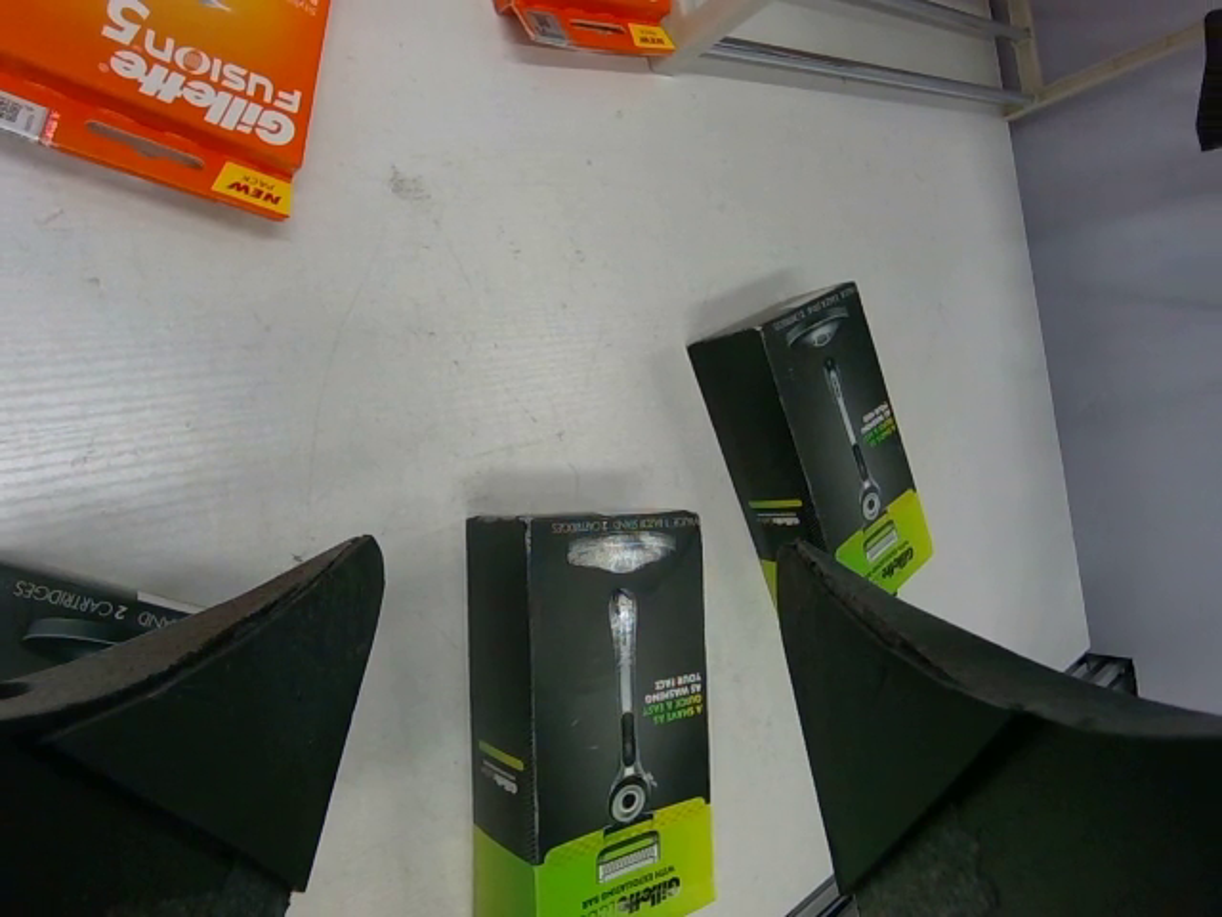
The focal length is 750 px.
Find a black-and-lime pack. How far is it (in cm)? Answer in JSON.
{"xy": [583, 602], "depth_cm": 31.3}
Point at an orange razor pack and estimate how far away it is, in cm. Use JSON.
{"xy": [579, 29], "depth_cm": 37.3}
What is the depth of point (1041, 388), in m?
0.704
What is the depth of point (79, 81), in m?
0.242
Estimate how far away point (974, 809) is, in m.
0.071
